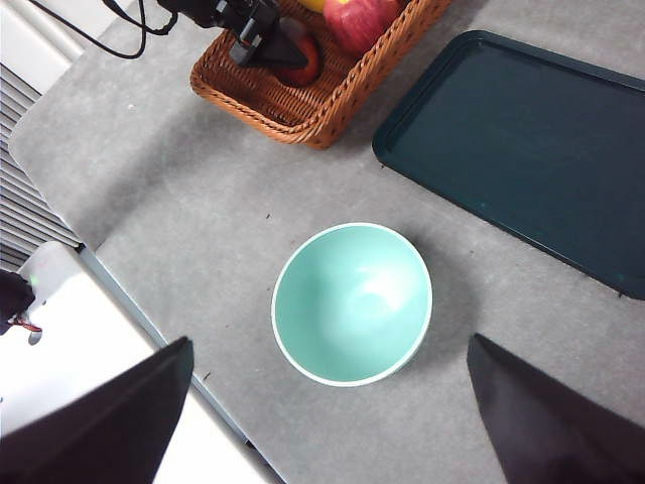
fingertip distance (the green bowl at (353, 304))	25.5 centimetres
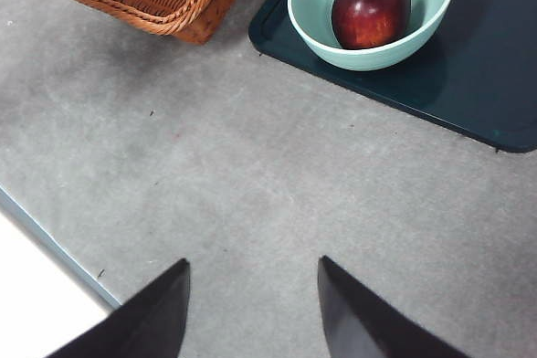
fingertip distance (the plum at (371, 6))	24.4 centimetres
